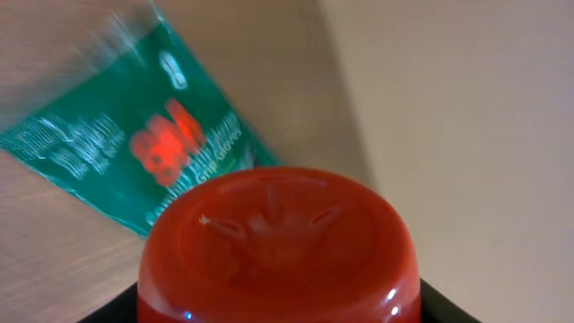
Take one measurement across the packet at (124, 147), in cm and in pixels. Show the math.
Actual span ≈ 14.3 cm
Edge pixels: (68, 192), (210, 79)
Apparent span = √((210 − 68)² + (192 − 79)²) = 181 px
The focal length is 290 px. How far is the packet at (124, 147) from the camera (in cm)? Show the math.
Depth = focal length × actual span / apparent span = 290 × 14.3 / 181 = 22.9 cm
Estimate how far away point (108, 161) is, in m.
0.191
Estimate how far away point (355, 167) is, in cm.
45.9
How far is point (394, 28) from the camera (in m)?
0.427
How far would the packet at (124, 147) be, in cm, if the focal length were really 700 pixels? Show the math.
Depth = focal length × actual span / apparent span = 700 × 14.3 / 181 = 55.3 cm
